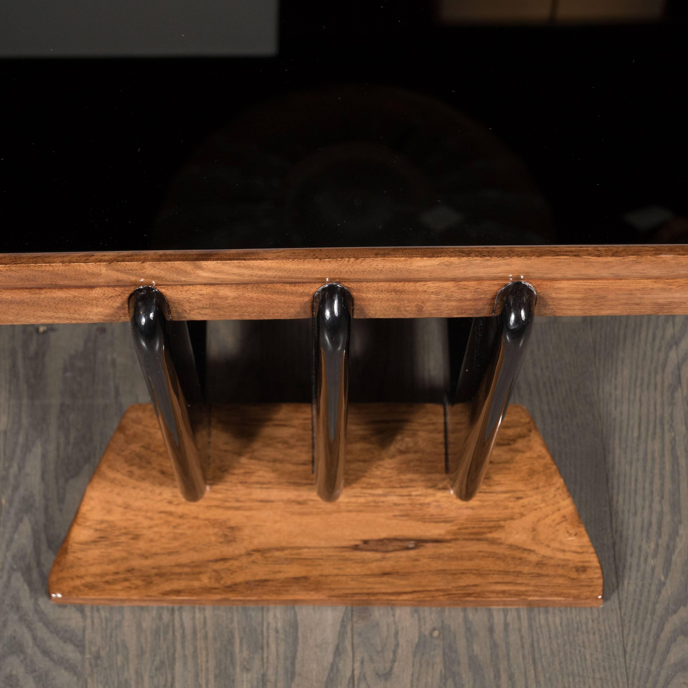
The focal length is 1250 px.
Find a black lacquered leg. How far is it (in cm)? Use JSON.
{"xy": [329, 385], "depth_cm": 98.2}
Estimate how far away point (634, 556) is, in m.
1.235
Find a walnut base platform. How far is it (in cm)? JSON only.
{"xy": [317, 536], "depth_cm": 116.7}
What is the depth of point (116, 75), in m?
0.904
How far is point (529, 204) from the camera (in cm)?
88.4
